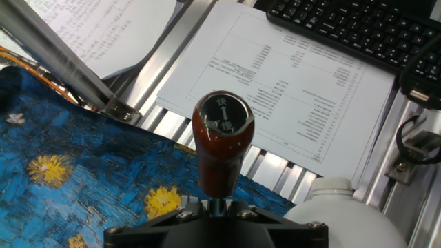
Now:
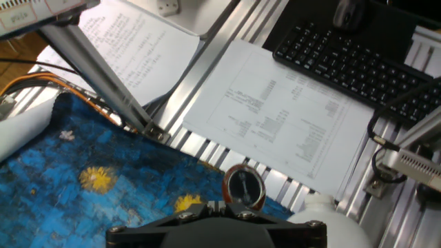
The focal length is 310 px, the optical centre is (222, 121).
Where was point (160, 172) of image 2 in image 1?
[128, 160]
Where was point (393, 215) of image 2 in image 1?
[425, 205]
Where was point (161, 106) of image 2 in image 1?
[131, 81]
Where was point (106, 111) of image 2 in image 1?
[63, 89]
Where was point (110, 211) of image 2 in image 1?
[65, 209]
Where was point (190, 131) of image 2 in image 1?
[166, 109]
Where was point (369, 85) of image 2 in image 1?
[388, 46]
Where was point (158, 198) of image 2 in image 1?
[124, 191]
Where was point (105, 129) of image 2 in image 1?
[61, 109]
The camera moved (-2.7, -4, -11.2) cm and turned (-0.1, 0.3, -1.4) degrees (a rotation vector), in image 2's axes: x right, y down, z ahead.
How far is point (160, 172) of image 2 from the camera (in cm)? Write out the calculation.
In image 1: (128, 160)
Lens distortion: small
Corrected for the turn = (128, 160) rotated by (0.1, -0.3, 1.4) degrees = (125, 157)
Shift in x = 125 - 160 = -35 px
Pixels from centre = 125 - 222 = -97 px
Depth = (focal length * move right - pixels from centre * move ahead) / shift = (310 * (-2.7) - (-97) * (-11.2)) / (-35) = (-837 - 1086.4) / (-35) = -1923.4 / (-35) = 55.0 cm
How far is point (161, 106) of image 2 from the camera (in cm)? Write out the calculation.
In image 1: (131, 81)
Lens distortion: small
Corrected for the turn = (131, 81) rotated by (0.1, -0.3, 1.4) degrees = (130, 78)
Shift in x = 130 - 161 = -31 px
Pixels from centre = 130 - 222 = -92 px
Depth = (focal length * move right - pixels from centre * move ahead) / shift = (310 * (-2.7) - (-92) * (-11.2)) / (-31) = (-837 - 1030.4) / (-31) = -1867.4 / (-31) = 60.2 cm
